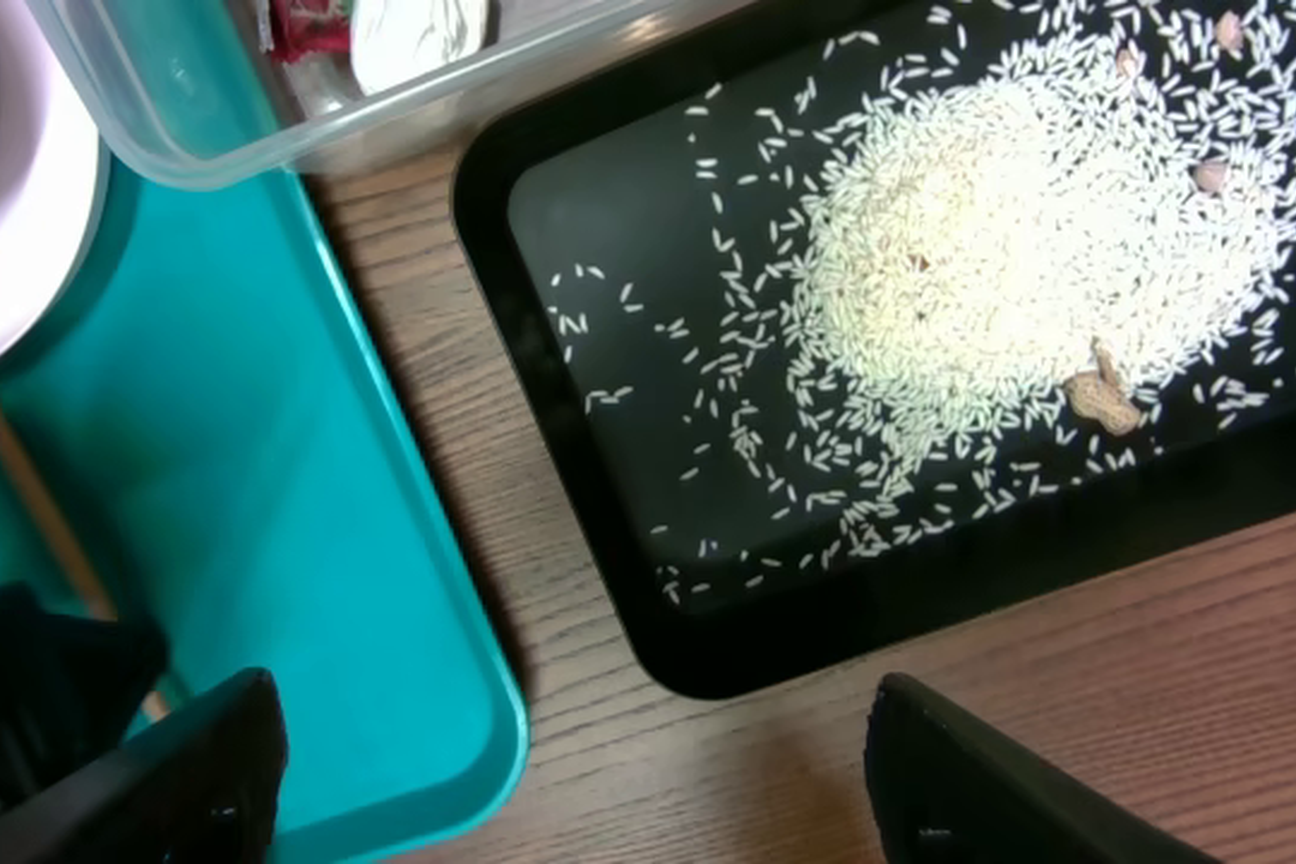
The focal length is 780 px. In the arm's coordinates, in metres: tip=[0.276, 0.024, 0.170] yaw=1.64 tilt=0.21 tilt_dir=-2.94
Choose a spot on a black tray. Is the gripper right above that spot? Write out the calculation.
Black tray: at (574, 188)
Spot straight below the gripper: (588, 417)
Error right in the image ≈ -0.006 m
Error up in the image ≈ 0.075 m
Image right, in the arm's axes = (cos(yaw), sin(yaw)) = (cos(1.64), sin(1.64)) = (-0.069, 0.998)
Image up, in the arm's axes = (-sin(yaw), cos(yaw)) = (-0.998, -0.069)
Move = error right × image right + error up × image up = -0.006 × (-0.069, 0.998) + 0.075 × (-0.998, -0.069) = (-0.074, -0.011) m
Goal = tip + move = (0.276, 0.024) + (-0.074, -0.011) = (0.202, 0.013) m
Distance to move = √((-0.074)² + (-0.011)²) = 0.075 m
Lined up (within 0.02 m)? 0.075 ≥ 0.02, so no
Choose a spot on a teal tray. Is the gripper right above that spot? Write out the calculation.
Teal tray: at (190, 392)
Spot straight below the gripper: (588, 417)
Error right in the image ≈ -0.139 m
Error up in the image ≈ 0.007 m
Image right, in the arm's axes = (cos(yaw), sin(yaw)) = (cos(1.64), sin(1.64)) = (-0.069, 0.998)
Image up, in the arm's axes = (-sin(yaw), cos(yaw)) = (-0.998, -0.069)
Move = error right × image right + error up × image up = -0.139 × (-0.069, 0.998) + 0.007 × (-0.998, -0.069) = (0.003, -0.139) m
Goal = tip + move = (0.276, 0.024) + (0.003, -0.139) = (0.279, -0.115) m
Distance to move = √(0.003² + (-0.139)²) = 0.139 m
Lined up (within 0.02 m)? 0.139 ≥ 0.02, so no
